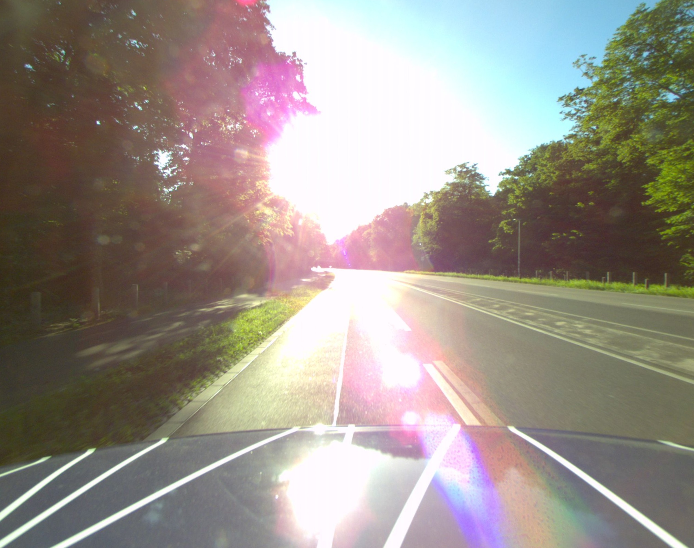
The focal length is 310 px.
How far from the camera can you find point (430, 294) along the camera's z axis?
1562 cm

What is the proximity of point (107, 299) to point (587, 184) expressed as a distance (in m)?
37.1

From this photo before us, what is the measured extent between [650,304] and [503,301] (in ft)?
14.8

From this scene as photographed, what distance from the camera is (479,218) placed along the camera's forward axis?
48.2 meters

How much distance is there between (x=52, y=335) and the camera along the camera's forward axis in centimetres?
765

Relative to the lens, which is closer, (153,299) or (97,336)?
(97,336)

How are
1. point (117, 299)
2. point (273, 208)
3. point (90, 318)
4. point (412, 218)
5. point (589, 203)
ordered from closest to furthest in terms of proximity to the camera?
point (90, 318) → point (117, 299) → point (273, 208) → point (589, 203) → point (412, 218)

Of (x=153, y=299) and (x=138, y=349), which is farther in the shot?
(x=153, y=299)

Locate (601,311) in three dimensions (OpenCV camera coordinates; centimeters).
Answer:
(790, 115, 952)

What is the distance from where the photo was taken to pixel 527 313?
951cm

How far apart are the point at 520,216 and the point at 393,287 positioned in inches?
790

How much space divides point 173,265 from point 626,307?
60.9ft

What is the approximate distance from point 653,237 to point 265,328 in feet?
94.9

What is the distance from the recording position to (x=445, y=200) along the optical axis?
5212cm

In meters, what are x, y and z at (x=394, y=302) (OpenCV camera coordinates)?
(2.01, 1.20, 13.00)

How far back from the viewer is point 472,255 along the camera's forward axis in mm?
44096

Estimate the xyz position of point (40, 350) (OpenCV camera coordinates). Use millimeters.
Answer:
(-6132, 1541, 6382)

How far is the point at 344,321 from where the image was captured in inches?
369

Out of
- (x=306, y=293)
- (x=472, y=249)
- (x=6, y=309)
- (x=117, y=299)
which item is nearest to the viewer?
(x=6, y=309)

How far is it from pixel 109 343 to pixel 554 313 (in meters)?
11.8

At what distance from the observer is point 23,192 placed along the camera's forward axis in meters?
7.85

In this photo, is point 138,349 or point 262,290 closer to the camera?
point 138,349

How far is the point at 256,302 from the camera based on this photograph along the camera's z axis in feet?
47.4
